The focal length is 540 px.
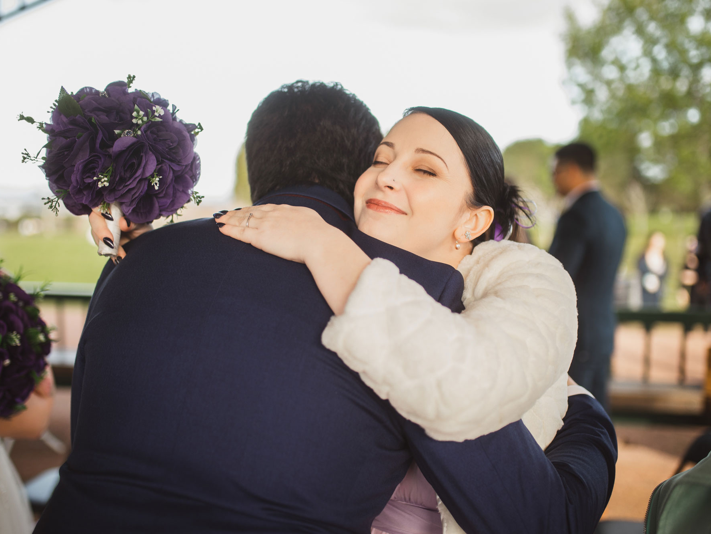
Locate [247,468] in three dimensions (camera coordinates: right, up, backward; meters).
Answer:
(-0.23, -0.42, -1.14)

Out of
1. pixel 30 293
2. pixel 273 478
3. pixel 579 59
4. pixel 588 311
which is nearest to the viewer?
pixel 273 478

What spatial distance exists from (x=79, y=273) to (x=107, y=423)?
99.7ft

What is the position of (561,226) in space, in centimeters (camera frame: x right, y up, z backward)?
(180, 35, -481)

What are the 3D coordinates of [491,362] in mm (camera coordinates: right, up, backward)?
(283, -198, -1136)

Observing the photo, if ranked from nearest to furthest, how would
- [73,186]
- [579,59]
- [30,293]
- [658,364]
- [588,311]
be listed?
1. [73,186]
2. [30,293]
3. [588,311]
4. [658,364]
5. [579,59]

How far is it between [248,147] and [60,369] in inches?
231

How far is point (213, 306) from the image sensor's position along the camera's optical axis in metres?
1.22

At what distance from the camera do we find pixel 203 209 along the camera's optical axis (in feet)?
64.3

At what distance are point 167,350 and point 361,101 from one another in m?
1.22

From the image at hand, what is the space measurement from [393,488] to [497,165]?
114 cm

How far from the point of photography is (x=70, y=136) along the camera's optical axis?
1628 mm

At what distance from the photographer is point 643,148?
61.0ft

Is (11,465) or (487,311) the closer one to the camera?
(487,311)

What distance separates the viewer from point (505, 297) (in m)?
1.36

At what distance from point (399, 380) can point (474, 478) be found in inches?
12.7

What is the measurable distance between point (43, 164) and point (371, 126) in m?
1.11

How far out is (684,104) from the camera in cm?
1679

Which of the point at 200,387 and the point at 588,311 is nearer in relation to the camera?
the point at 200,387

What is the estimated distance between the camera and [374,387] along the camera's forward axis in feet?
3.81

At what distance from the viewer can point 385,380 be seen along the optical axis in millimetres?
1135

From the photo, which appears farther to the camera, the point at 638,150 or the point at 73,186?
the point at 638,150

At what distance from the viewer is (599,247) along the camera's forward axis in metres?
4.64
